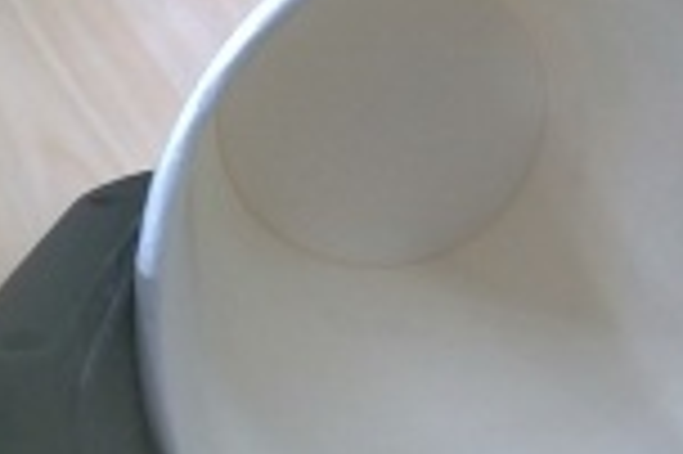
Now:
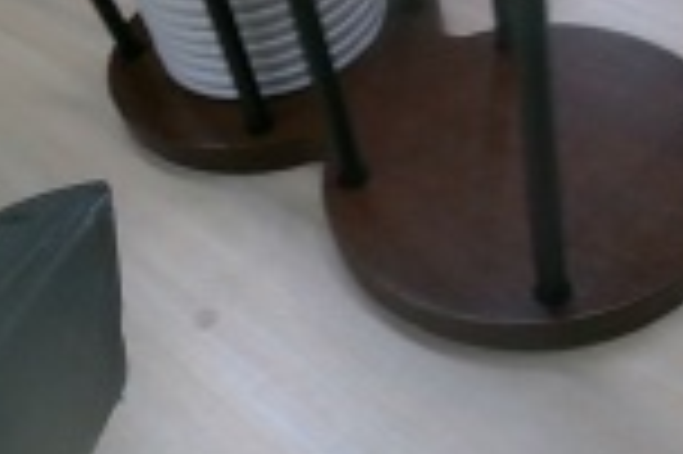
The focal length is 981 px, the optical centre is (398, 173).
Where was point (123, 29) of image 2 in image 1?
out of view
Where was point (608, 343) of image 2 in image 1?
out of view
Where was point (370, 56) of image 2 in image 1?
out of view
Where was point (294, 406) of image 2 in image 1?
hidden
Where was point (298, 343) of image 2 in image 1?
hidden
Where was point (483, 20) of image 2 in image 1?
out of view
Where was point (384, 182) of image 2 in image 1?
out of view
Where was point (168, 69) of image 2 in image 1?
out of view
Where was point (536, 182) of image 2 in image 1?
out of view
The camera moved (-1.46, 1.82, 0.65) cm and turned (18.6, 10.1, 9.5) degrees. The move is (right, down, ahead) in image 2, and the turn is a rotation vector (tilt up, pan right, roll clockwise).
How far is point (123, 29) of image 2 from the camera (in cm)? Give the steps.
In image 1: out of view, so can't triangulate
Estimated depth ≈ 30.6 cm
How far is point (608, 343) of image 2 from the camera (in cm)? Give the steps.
In image 1: out of view, so can't triangulate
Estimated depth ≈ 21.8 cm
